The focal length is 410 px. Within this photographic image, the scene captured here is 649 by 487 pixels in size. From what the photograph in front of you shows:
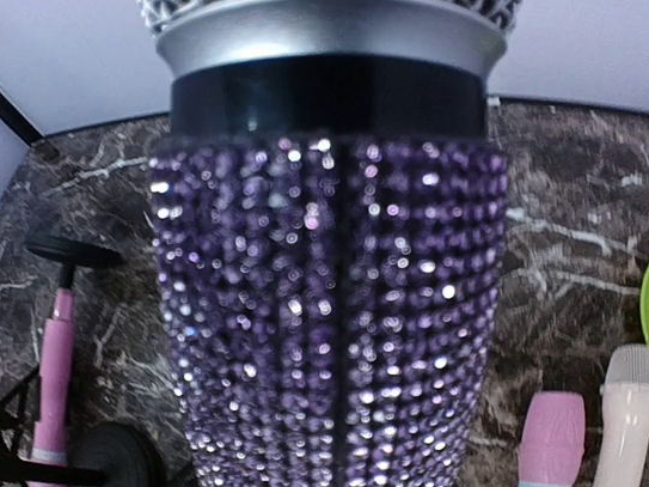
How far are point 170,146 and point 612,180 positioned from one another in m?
0.407

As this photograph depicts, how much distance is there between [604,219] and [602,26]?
0.656 ft

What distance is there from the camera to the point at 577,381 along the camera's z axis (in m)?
0.254

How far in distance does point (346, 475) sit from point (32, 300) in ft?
1.856

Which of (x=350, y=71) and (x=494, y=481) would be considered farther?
(x=494, y=481)

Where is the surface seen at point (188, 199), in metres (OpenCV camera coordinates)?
(-0.017, -0.006, 0.050)

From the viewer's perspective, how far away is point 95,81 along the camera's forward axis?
1.824 ft

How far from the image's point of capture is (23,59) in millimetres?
524

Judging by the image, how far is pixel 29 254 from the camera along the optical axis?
506 millimetres

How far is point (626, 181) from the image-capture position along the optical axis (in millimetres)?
319

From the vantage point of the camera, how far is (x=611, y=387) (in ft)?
0.693

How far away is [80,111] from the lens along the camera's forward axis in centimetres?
63.0

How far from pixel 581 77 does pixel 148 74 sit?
566 mm

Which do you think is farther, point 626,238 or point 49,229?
point 49,229

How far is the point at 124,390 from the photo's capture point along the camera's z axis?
35.1 cm

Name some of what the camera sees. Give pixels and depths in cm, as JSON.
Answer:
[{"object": "microphone", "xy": [330, 332], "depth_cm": 4.9}]

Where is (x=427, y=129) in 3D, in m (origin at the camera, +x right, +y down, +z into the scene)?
(0.013, -0.014, 0.049)

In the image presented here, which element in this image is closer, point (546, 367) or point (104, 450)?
point (546, 367)
